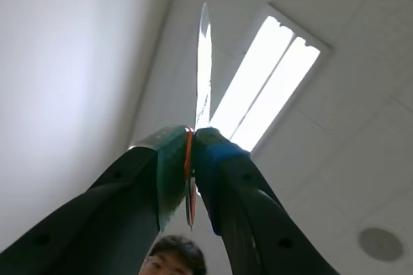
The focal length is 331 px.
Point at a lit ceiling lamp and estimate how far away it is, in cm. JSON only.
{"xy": [268, 85], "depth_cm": 149.6}
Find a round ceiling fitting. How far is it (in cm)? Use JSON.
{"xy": [380, 244], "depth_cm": 155.3}
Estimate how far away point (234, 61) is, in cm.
151.7
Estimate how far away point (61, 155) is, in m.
1.64
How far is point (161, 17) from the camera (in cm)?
156.1
